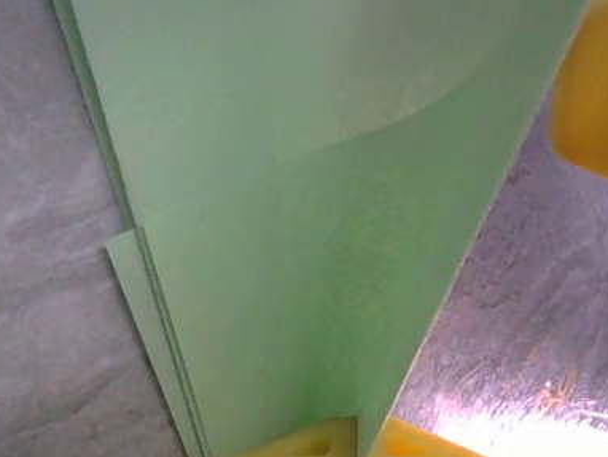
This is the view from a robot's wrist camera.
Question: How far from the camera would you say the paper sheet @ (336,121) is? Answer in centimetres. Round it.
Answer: 10

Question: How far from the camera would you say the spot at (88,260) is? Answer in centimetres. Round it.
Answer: 7

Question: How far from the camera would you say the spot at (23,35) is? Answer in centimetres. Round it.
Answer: 7

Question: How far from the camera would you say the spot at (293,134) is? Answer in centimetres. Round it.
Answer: 9

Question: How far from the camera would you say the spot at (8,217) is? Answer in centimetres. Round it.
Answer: 7

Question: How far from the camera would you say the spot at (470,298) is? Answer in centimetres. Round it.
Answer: 14

